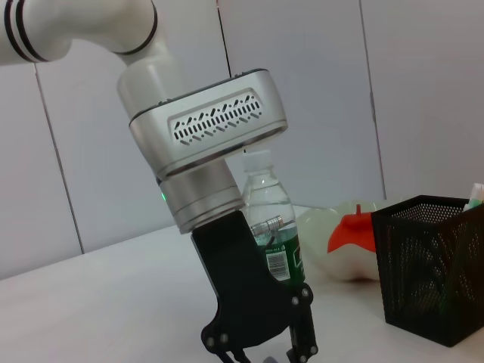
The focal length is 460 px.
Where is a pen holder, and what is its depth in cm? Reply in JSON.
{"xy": [429, 241], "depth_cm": 37.3}
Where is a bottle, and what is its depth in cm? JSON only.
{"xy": [266, 198], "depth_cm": 48.1}
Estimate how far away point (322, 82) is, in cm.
80.7
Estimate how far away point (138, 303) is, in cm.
59.9
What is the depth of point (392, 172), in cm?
72.9
